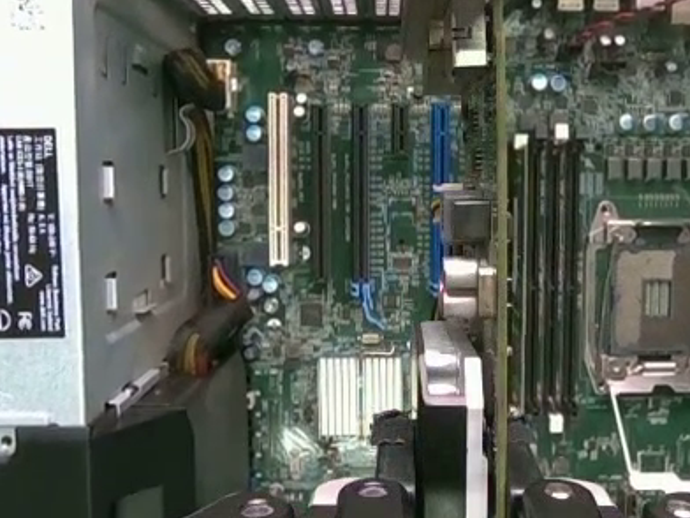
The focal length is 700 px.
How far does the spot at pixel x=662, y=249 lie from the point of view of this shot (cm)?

35.1 cm

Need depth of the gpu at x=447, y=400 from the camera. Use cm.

12.2 cm

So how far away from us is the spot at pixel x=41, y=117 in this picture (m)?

0.217 m

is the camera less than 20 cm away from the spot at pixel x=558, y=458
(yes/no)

No

